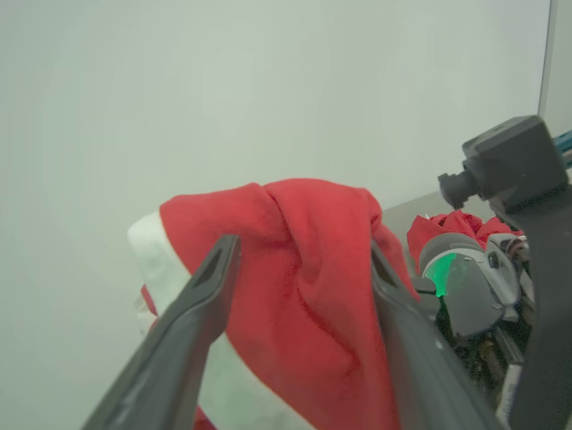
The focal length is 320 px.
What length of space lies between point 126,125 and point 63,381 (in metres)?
0.464

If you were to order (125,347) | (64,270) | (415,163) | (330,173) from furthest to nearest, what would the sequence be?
(415,163), (330,173), (125,347), (64,270)

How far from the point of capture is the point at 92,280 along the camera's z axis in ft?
1.774

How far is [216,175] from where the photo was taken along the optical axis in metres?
0.633

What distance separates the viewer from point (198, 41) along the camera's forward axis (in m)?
0.553

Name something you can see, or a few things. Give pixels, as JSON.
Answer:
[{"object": "hanging cloth", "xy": [306, 298]}]

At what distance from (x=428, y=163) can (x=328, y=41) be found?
0.547m

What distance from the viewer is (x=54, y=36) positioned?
0.443 meters

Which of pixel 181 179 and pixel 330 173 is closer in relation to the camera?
pixel 181 179

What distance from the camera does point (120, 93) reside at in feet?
1.666

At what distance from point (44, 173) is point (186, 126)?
0.233 metres

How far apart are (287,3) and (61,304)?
0.685 meters

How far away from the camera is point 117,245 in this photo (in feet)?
1.816

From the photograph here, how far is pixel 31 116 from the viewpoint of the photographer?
451 millimetres

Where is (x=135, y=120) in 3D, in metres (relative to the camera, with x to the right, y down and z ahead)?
(-0.247, -0.156, 0.529)

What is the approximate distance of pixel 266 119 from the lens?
0.667 meters

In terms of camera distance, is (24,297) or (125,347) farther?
(125,347)

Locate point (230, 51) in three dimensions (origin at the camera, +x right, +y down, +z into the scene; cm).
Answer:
(-10.0, -29.6, 58.7)
